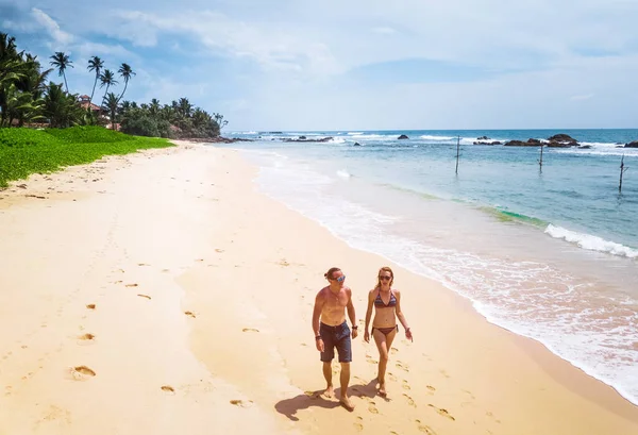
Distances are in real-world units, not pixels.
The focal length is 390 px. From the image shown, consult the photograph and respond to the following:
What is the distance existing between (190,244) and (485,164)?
43102 millimetres

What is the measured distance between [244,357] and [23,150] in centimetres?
2391

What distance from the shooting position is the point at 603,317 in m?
7.39

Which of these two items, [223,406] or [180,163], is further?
[180,163]

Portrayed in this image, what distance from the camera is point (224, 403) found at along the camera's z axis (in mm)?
4090

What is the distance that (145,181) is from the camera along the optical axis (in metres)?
17.8

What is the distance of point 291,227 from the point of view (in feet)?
43.4

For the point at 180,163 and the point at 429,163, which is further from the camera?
the point at 429,163

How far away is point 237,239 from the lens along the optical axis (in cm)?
1066

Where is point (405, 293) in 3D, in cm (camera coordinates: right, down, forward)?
(183, 159, 824)

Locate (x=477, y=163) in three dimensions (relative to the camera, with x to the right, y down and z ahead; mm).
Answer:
(19045, -6497, 46812)

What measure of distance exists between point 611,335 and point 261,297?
6134 mm

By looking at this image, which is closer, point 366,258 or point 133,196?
point 366,258

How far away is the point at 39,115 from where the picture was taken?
43000 mm

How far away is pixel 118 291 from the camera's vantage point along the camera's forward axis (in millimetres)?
6125

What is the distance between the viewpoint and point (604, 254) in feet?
37.9

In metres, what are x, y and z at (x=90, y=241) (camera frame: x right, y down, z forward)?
(-4.81, 0.52, 8.24)

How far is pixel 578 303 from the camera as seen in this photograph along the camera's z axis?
314 inches

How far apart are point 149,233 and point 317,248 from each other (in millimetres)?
4382

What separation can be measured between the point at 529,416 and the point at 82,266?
7237 mm

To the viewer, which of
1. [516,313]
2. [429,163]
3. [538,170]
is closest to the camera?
[516,313]

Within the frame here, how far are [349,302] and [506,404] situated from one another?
8.40 feet

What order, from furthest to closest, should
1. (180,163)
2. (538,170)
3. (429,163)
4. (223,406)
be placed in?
1. (429,163)
2. (538,170)
3. (180,163)
4. (223,406)
